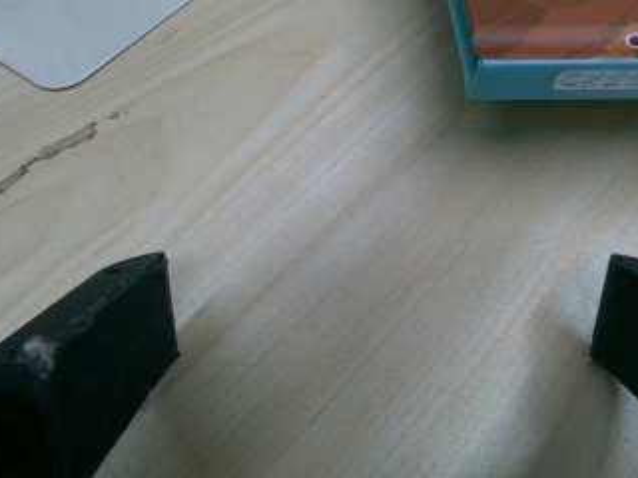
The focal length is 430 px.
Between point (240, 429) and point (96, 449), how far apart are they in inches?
1.22

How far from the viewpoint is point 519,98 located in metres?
0.089

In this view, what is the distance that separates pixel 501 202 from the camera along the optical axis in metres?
0.110

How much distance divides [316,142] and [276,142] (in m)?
0.011

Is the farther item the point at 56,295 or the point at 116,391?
the point at 56,295

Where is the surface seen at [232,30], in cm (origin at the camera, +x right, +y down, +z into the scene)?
(-2.9, -7.0, 14.5)

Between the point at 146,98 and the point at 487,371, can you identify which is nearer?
the point at 487,371

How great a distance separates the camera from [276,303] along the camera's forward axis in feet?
0.329

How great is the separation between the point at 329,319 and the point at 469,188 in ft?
0.168

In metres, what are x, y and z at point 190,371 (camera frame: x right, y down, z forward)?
(-0.027, 0.028, 0.094)

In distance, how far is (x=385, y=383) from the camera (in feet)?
0.298

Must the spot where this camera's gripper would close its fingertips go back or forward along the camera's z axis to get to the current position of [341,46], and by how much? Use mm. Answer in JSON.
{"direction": "forward", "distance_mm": 28}

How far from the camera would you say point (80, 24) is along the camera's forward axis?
0.148 metres

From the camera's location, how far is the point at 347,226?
109mm

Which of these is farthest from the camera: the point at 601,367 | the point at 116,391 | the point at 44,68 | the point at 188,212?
the point at 44,68

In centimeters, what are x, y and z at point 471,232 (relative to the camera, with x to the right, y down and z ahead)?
(3.9, -0.2, 10.7)

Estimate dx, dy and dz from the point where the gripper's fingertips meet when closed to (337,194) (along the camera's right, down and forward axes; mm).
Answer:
(-12, -18, 2)

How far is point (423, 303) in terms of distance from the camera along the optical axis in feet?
0.323

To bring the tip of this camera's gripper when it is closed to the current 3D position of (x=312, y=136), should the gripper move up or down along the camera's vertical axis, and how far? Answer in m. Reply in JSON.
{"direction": "up", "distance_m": 0.036}

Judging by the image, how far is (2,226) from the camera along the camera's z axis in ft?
0.372

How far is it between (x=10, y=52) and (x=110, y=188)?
6.8 centimetres

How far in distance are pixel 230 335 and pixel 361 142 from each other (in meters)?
0.063

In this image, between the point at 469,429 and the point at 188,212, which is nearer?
the point at 469,429

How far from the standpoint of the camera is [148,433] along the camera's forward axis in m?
0.089

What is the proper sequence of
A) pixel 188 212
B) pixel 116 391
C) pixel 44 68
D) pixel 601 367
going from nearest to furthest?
1. pixel 116 391
2. pixel 601 367
3. pixel 188 212
4. pixel 44 68

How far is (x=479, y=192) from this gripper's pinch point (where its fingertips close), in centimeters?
3.2

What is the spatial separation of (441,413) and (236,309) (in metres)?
0.050
